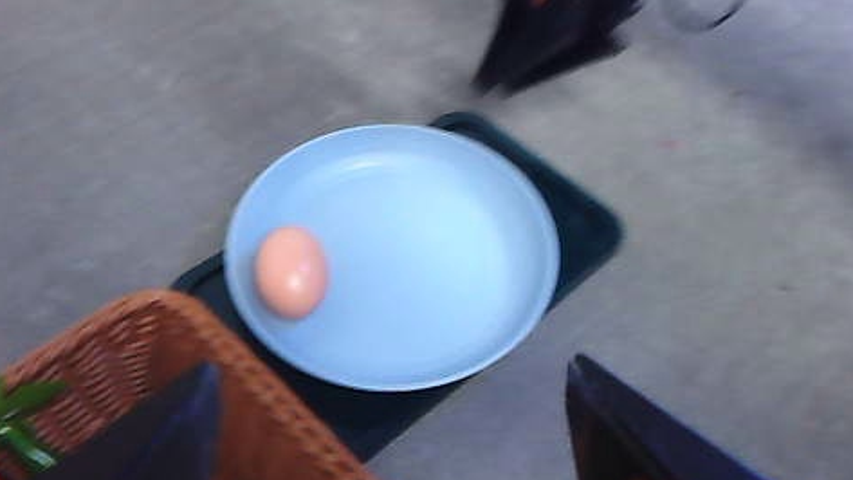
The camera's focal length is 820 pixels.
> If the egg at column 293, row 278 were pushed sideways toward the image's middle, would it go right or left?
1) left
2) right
2
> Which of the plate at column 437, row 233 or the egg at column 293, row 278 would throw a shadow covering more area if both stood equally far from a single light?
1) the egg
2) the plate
2
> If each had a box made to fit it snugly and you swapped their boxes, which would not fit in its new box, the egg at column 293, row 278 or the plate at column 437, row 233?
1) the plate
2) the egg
1
